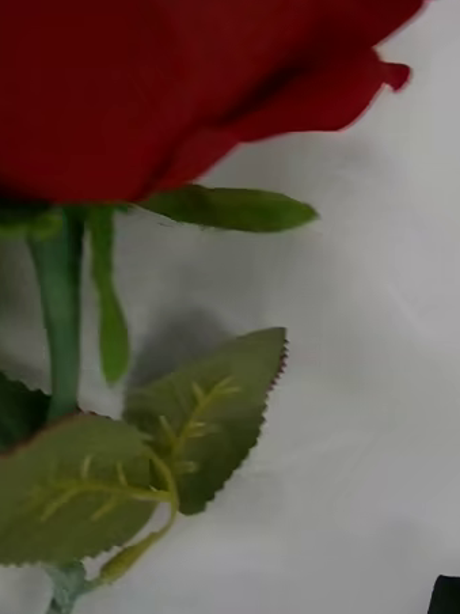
From where the picture was taken, the point at (42, 364) is about 11 cm away.
The camera is separated from the point at (255, 435) by 13 cm.
In the real scene, the point at (122, 462) and the point at (261, 573) are separated by 6 cm, point to point.
Seen from the camera, the point at (346, 287) lies at a depth of 12 cm.
The camera is separated from the point at (261, 573) by 14 cm.
Seen from the camera, the point at (122, 462) lies at a depth of 11 cm.
From where the picture was taken, the point at (411, 446) is about 13 cm away.
The point at (200, 530) lies at a distance from the point at (411, 446) of about 6 cm.
